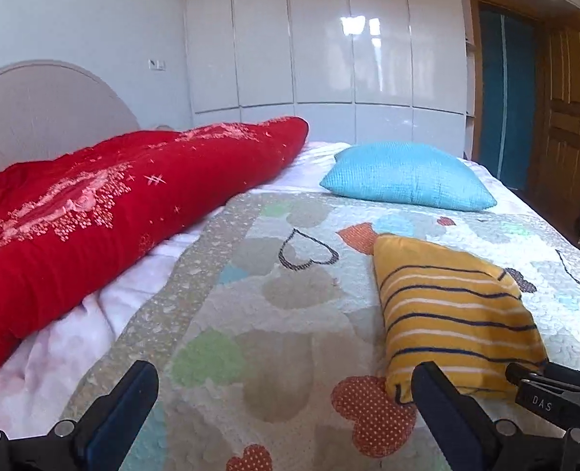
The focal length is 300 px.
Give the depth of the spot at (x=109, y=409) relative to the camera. The distance from the camera to the spot at (x=109, y=409) is 6.5 centimetres.
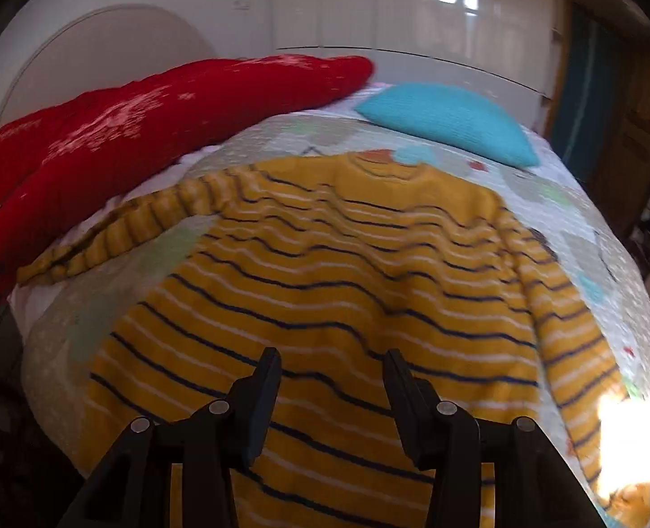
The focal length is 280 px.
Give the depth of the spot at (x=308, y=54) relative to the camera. The distance from the camera to the spot at (x=308, y=54) is 171.7 centimetres.
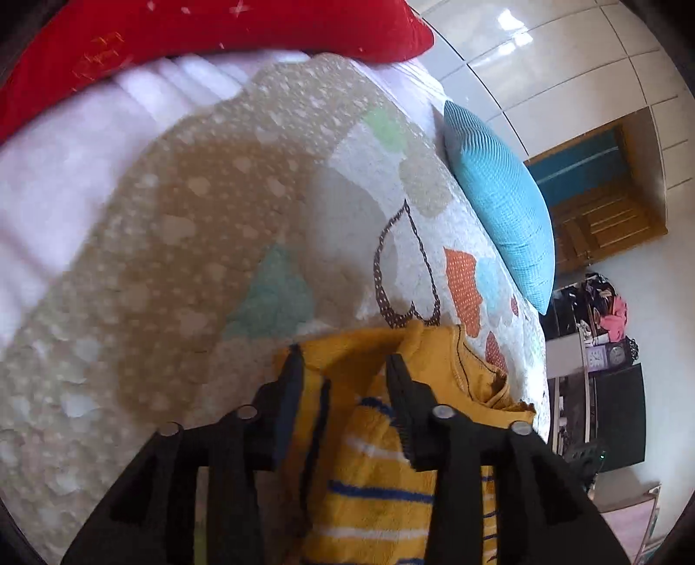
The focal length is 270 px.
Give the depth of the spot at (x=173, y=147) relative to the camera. The distance from the camera to the spot at (x=173, y=147) is 10.8 centimetres.
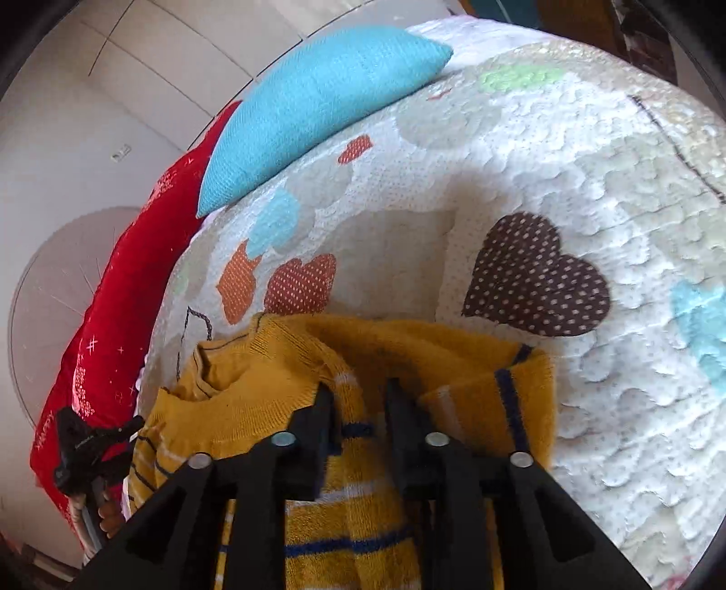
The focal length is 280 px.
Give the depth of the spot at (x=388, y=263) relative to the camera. The distance from the camera to the spot at (x=388, y=263) is 17.5 centimetres.
